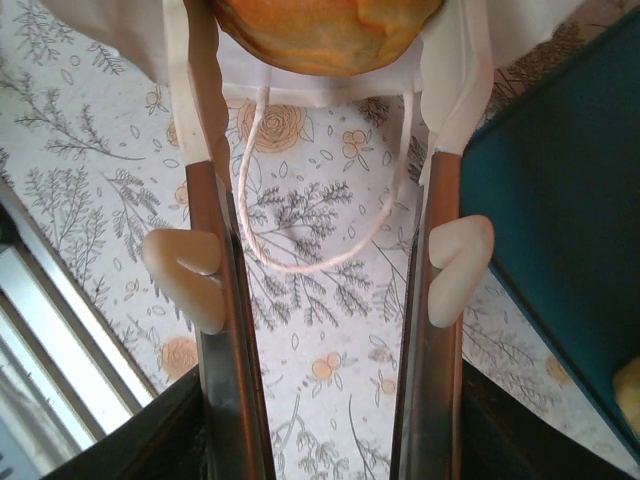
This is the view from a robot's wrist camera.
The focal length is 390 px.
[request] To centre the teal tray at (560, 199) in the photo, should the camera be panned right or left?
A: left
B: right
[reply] B
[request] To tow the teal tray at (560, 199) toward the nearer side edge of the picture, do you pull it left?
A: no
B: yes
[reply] A
